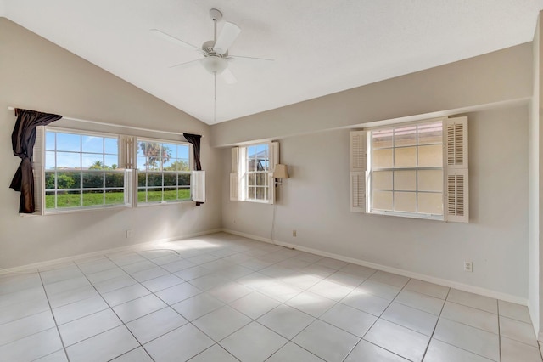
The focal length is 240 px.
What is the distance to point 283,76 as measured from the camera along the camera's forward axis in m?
3.65

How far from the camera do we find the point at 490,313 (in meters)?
2.45

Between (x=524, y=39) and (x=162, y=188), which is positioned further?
(x=162, y=188)

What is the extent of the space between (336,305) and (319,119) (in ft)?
9.29

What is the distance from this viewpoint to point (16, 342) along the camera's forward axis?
202 cm

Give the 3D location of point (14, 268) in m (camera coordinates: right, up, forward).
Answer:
(-3.81, -1.30, 3.51)

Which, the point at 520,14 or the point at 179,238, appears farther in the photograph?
the point at 179,238

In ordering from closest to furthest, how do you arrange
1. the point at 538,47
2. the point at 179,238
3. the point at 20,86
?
the point at 538,47
the point at 20,86
the point at 179,238

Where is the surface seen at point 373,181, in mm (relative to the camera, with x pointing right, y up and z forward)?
(1668, -7, 3857)

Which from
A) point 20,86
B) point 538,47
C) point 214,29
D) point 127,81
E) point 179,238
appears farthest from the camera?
point 179,238

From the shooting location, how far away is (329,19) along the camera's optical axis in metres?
2.53

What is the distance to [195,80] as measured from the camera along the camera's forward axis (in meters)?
4.12

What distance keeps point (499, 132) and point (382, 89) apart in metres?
1.45

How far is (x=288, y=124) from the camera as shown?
4477 millimetres

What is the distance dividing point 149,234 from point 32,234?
5.71 feet

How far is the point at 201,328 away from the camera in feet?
7.29

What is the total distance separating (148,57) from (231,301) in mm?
3748

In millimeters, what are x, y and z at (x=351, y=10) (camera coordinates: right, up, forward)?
(808, 1715, 2383)

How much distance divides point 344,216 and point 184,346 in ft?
9.57

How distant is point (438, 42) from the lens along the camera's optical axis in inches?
102

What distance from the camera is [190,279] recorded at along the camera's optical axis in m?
3.28

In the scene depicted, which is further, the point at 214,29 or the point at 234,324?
the point at 214,29

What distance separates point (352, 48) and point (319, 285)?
9.88ft
